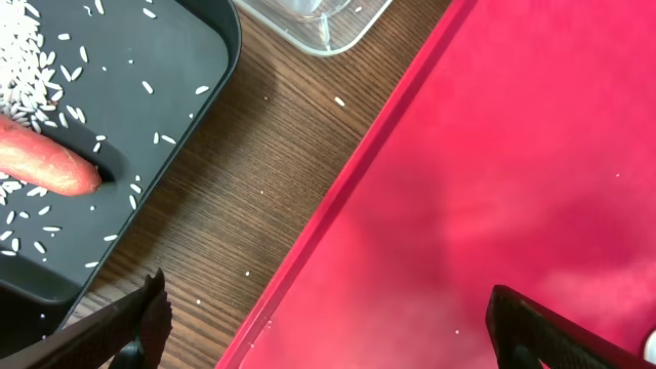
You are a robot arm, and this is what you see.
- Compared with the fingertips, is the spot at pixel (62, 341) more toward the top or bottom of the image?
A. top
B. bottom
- B
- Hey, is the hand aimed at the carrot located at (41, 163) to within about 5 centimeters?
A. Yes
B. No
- B
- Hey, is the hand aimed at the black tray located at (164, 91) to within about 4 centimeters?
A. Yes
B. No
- B
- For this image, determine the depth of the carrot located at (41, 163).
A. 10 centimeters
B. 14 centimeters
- B
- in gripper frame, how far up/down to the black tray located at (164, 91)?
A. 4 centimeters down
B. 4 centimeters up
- B
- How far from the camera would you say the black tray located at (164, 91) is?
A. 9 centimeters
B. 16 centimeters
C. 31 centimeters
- B
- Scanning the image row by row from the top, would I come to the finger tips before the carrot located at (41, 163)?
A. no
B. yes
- A
